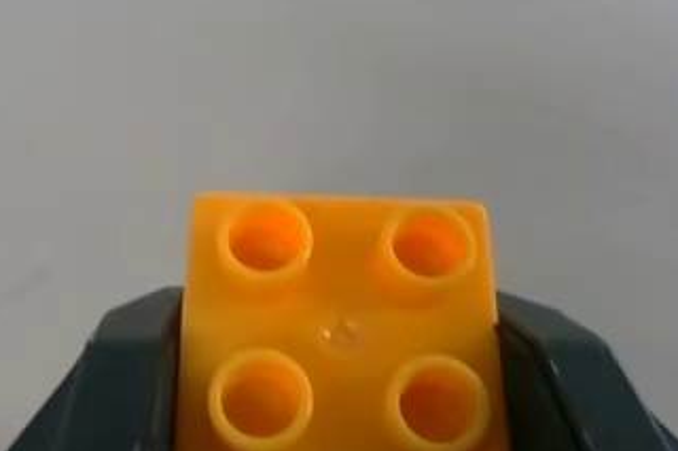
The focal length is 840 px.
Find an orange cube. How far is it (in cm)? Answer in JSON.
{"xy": [344, 363], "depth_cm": 8.4}
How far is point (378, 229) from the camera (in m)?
0.090
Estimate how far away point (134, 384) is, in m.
0.072
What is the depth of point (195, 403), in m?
0.082
